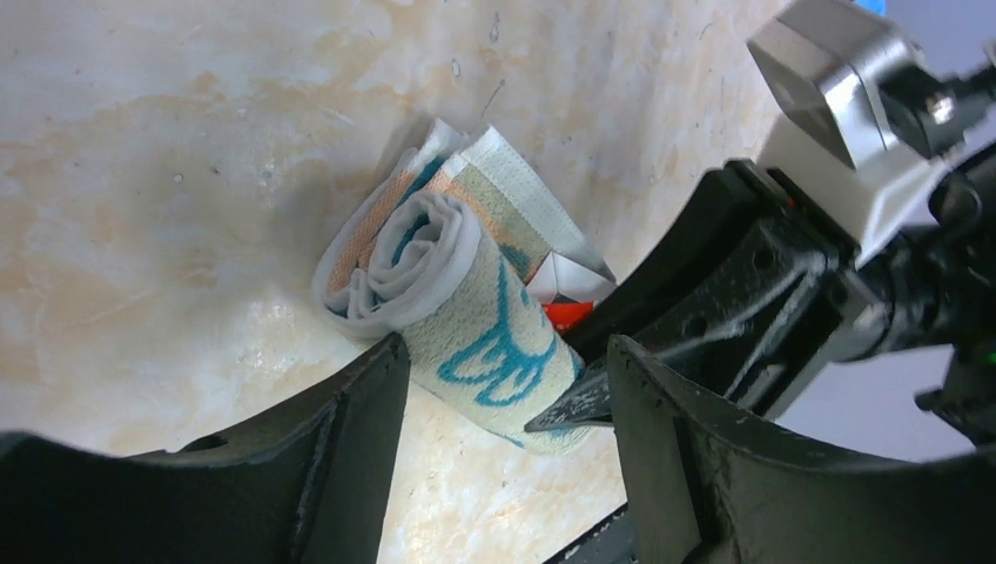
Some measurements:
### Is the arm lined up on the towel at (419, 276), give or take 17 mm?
no

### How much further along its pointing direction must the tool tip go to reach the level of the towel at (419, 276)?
1.3 cm

